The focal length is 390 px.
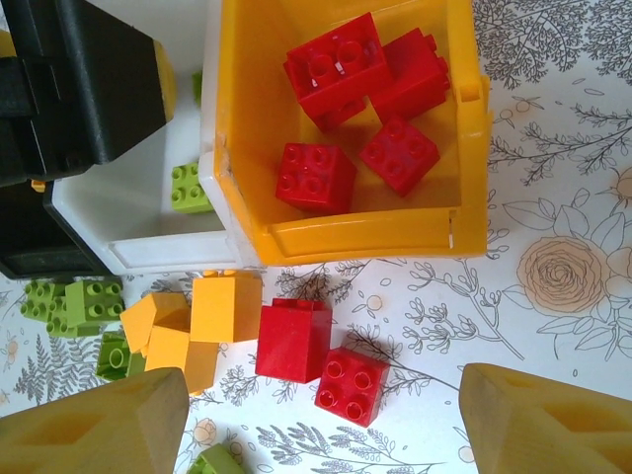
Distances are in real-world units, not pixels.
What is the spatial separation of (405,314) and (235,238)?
0.104m

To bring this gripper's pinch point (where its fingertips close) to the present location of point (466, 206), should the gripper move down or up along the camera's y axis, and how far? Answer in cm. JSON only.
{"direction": "up", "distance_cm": 4.8}

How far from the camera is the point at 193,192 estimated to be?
264mm

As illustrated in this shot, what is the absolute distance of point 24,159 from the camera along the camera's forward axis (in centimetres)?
13.5

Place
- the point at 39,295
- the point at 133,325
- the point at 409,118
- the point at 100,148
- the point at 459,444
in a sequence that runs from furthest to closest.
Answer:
the point at 39,295 → the point at 133,325 → the point at 409,118 → the point at 459,444 → the point at 100,148

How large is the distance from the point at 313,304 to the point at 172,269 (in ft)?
0.321

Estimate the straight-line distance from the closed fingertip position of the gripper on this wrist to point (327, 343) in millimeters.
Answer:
137

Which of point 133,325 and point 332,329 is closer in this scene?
point 332,329

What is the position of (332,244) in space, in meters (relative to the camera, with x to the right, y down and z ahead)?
(0.007, 0.004, 0.202)

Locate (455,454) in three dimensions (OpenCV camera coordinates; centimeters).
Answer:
(7.0, 11.2, 19.6)

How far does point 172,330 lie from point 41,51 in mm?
163

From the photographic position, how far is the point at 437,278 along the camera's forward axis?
0.702 ft

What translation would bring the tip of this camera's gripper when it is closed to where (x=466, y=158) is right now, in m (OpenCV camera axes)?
(0.057, -0.066, 0.057)

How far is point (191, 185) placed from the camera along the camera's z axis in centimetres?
26.6

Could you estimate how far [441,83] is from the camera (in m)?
0.208

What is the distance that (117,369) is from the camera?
0.271 m

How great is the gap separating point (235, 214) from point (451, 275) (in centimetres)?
12.1

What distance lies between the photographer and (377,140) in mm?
215

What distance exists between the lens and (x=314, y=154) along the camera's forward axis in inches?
8.12

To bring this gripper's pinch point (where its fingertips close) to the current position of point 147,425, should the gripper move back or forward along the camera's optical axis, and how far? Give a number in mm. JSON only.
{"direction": "back", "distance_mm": 19}

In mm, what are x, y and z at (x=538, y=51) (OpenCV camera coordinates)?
(122, -103, 212)

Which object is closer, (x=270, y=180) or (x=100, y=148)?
(x=100, y=148)

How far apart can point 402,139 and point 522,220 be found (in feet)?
0.252

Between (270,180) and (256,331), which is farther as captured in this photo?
(256,331)

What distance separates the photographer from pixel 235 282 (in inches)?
9.00

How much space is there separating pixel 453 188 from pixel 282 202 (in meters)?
0.097

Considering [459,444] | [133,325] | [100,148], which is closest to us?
[100,148]
